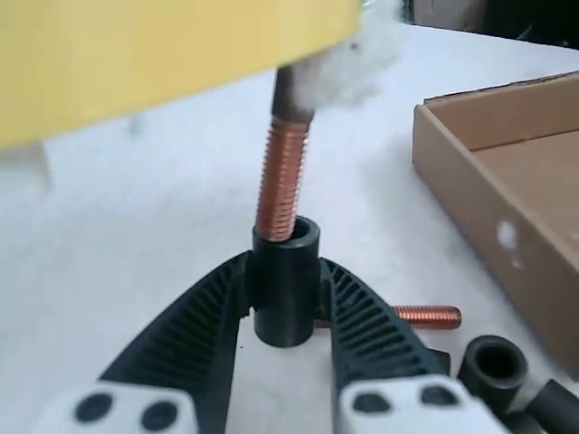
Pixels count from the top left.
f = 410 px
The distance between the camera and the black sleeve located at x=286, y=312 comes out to 12.2 cm.
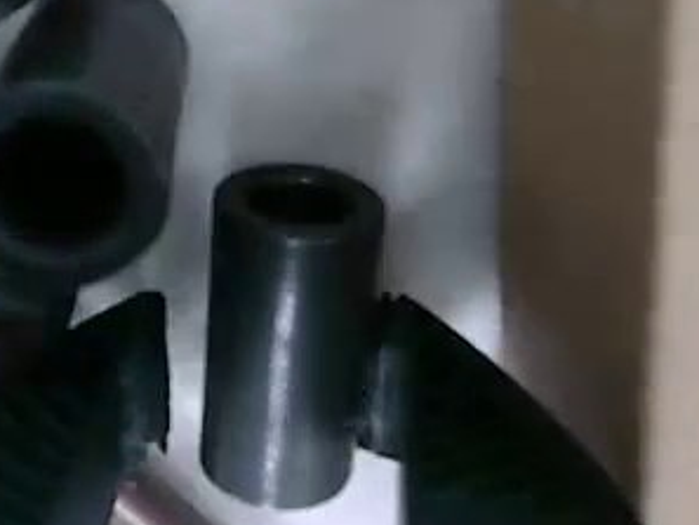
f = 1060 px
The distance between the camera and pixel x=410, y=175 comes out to 11.8 cm.
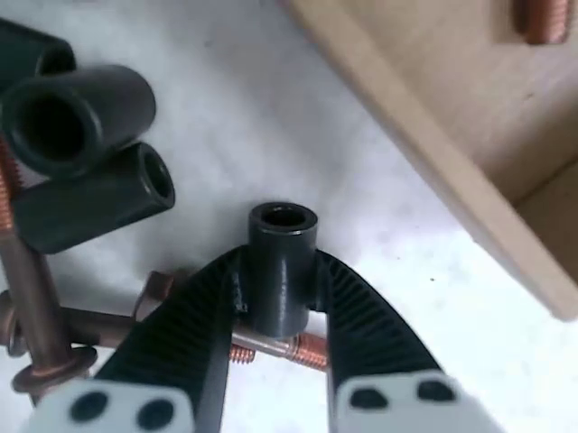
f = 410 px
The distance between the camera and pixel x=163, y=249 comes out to 11.6 cm.
